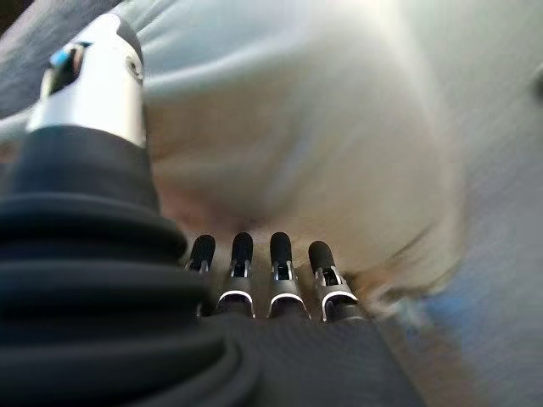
Depth estimate for point (435, 309), please. In inches, please. Leave out the unit. Answer: 11.0
In this picture, how far from the camera is point (402, 343), in inches? Leave out the unit. Answer: 11.3
At what distance from the camera does point (452, 261) appear, in inches? Leave out the unit. Answer: 11.1
What is the depth value of point (417, 283), in inches? Leave out the unit. Answer: 11.5
how far point (447, 278) from point (435, 309)
In inches, please. Leave out the unit. Answer: 1.3
Checking: how far is point (447, 278) from my camera right now, in inches? Leave out the unit. Answer: 11.2
